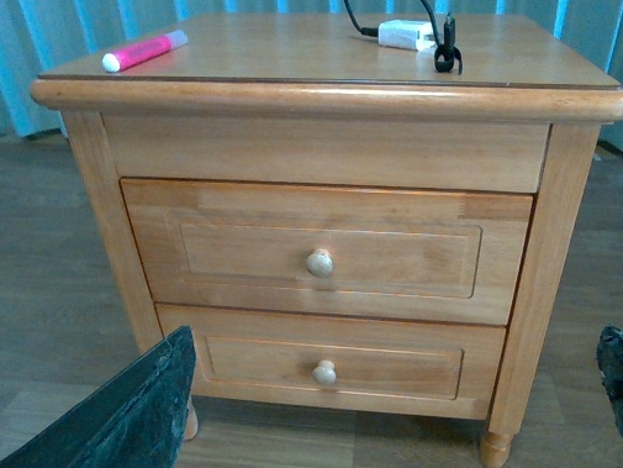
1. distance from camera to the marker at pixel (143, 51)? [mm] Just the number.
445
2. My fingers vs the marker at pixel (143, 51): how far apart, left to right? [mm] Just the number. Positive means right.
-195
